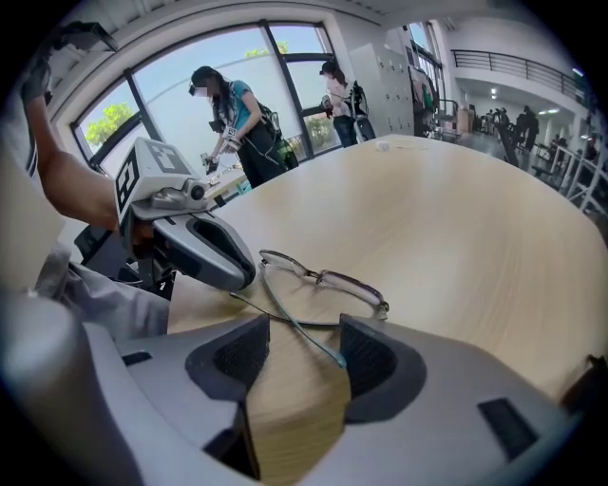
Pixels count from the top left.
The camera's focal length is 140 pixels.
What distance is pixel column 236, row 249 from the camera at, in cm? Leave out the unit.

14.3

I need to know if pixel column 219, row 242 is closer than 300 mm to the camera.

yes

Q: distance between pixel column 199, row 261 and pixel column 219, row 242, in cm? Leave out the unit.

5.1

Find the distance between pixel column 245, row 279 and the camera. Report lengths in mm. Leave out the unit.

123

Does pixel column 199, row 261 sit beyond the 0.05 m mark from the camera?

yes

